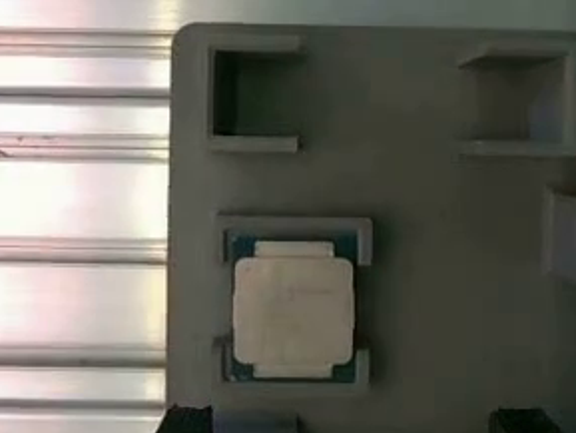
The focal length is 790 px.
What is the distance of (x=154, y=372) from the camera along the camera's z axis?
1.015 feet

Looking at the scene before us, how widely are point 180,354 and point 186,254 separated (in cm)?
3.7

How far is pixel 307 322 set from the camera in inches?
11.26

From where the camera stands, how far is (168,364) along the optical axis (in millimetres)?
302

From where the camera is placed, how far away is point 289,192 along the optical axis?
295mm

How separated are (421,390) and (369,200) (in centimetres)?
7.4

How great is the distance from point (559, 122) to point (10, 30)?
0.203 metres

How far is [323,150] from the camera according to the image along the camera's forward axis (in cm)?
29.3

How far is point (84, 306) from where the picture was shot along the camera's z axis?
30.6 centimetres

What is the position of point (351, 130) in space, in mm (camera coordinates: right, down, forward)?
(24, -32, 293)

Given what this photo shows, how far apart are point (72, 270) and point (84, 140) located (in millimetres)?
49

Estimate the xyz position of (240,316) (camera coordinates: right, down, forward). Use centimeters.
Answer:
(-1.7, 3.5, 28.5)

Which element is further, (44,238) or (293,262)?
(44,238)

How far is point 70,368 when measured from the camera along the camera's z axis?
31.0cm

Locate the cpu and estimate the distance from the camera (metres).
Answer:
(291,312), 0.285 metres

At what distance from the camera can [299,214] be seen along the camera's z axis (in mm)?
296
